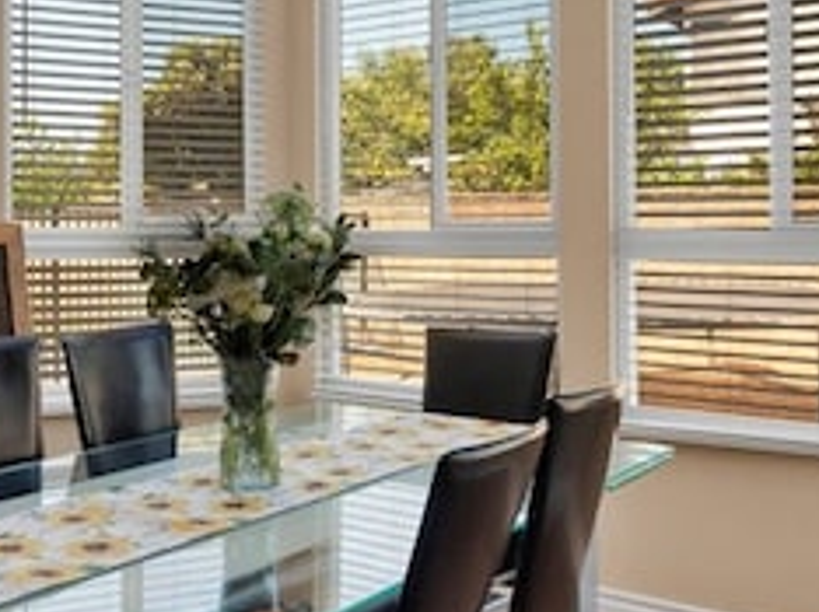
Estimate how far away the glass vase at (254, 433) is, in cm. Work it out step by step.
Edge pixels: (250, 357), (249, 493)
Physical size ~ 30.0 cm
Size in the image = sqrt((250 - 249)**2 + (493 - 357)**2) = 136 px
Focal length ~ 1090 px
Distance from the camera = focal length * physical size / size in the image = 1090 * 30.0 / 136 = 240.4 cm
